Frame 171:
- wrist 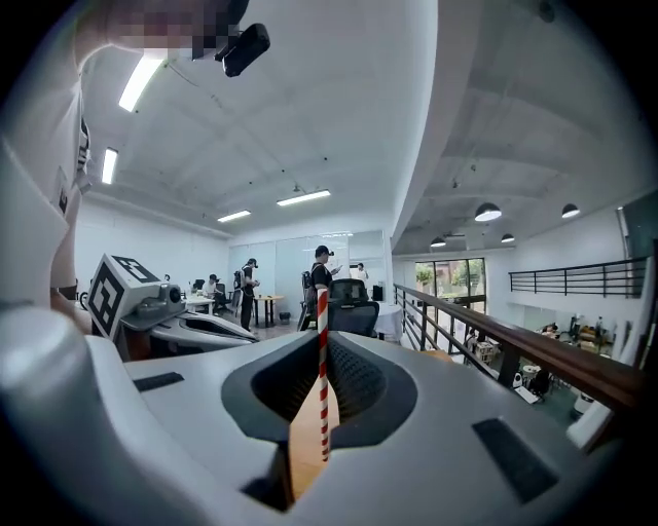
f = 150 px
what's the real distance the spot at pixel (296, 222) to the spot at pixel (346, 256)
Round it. 1.8 m
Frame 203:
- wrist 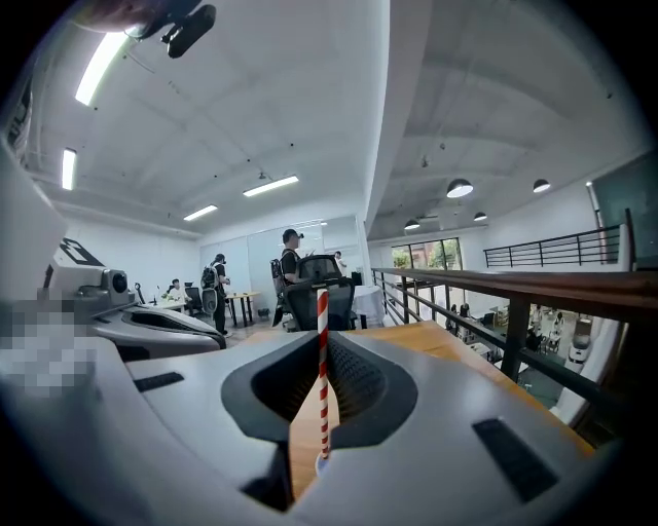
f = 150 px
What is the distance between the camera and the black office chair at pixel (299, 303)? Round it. 1.1 m
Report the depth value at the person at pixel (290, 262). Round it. 1.7 m
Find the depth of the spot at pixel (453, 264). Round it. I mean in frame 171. 5.1 m
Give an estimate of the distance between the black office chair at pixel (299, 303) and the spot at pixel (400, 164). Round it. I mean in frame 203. 3.9 m
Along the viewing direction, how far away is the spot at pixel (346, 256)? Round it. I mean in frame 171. 3.8 m
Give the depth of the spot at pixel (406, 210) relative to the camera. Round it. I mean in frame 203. 5.4 m
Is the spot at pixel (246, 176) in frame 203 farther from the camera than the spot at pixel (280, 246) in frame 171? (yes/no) no
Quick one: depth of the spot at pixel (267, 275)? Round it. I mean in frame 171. 4.4 m
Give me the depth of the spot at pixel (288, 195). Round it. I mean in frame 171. 4.1 m
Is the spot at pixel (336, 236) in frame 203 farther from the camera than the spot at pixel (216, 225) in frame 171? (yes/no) no
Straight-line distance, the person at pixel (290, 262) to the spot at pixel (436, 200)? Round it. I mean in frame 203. 5.9 m
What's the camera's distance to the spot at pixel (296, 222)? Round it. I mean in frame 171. 4.3 m
